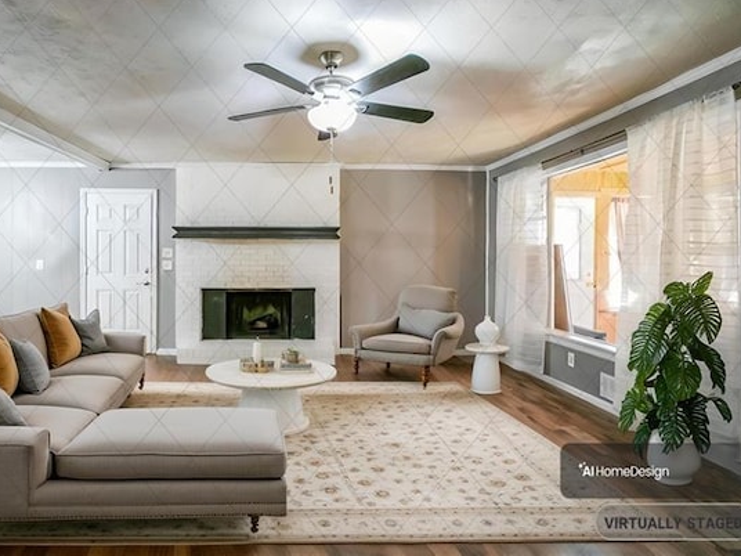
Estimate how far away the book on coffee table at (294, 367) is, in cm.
350.4
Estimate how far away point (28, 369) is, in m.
2.79
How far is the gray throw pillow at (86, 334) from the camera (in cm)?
386.1
